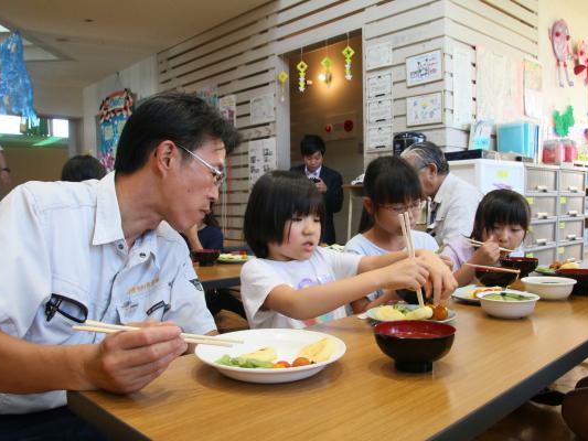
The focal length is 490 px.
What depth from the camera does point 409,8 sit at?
468 cm

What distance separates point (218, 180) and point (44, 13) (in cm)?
630

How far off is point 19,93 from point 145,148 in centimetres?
521

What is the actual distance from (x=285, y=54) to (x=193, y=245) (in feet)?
12.0

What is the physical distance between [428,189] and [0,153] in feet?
18.6

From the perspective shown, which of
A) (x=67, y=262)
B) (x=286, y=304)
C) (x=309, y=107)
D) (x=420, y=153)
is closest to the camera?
(x=67, y=262)

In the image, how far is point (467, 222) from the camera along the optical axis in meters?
3.16

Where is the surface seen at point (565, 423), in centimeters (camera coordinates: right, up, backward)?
(105, -79, -192)

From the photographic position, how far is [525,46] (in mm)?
5641

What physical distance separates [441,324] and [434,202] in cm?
247

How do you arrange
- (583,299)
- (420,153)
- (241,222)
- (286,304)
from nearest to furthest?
(286,304) → (583,299) → (420,153) → (241,222)

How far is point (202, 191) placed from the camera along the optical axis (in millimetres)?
1241

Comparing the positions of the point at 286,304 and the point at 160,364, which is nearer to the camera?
the point at 160,364

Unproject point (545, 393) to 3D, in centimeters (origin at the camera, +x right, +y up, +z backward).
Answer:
(108, -74, -214)

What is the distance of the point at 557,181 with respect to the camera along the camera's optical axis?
542 cm

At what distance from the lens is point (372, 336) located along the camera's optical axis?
1.21m

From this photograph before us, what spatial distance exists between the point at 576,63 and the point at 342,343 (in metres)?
7.73

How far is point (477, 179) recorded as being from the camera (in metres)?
4.10

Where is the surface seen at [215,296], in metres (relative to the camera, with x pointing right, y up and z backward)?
(-0.55, -0.53, -3.43)

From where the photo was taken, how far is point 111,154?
8867 mm

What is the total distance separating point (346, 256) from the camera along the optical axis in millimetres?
1898

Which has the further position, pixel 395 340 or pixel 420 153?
pixel 420 153

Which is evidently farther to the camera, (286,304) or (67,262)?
(286,304)
